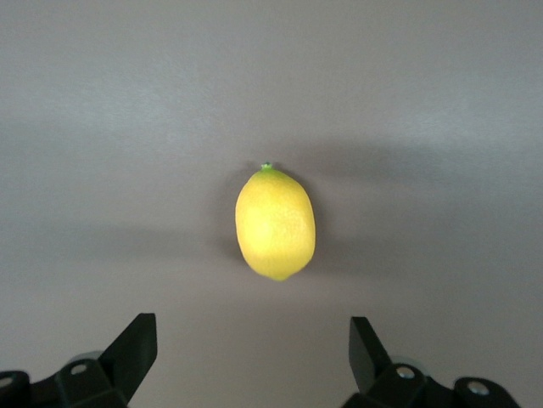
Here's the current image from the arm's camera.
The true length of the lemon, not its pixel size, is 3 in.
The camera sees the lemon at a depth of 10 in.
